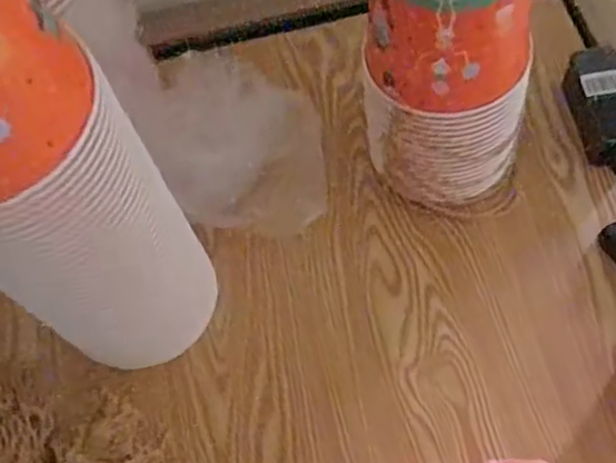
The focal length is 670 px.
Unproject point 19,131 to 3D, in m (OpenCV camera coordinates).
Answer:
(-0.165, -0.055, 0.423)

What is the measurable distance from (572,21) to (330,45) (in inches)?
11.76

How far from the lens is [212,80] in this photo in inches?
30.27

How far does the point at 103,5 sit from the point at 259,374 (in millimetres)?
384

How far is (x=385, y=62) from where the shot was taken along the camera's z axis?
618mm

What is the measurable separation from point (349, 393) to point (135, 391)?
0.211 m

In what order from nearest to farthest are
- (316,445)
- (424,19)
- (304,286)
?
1. (424,19)
2. (316,445)
3. (304,286)

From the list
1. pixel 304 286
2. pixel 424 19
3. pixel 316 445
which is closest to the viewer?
pixel 424 19

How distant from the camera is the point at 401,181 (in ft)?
2.463

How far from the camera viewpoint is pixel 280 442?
626 mm

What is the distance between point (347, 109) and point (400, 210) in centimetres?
14.7

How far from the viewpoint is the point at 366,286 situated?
0.703m

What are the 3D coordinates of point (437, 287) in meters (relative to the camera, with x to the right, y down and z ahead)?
(0.137, 0.060, 0.690)

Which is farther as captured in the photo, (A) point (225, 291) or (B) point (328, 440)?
(A) point (225, 291)

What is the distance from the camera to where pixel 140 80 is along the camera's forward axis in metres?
0.716

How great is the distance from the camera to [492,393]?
62.7 centimetres

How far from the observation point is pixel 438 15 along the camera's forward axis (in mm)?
547

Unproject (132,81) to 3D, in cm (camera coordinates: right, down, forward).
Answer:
(-16.9, -14.3, 71.6)

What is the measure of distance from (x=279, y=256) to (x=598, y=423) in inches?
14.49

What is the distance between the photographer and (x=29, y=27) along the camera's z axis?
0.418 metres

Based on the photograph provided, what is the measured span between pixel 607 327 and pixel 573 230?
0.375ft

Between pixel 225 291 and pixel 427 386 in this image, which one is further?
pixel 225 291
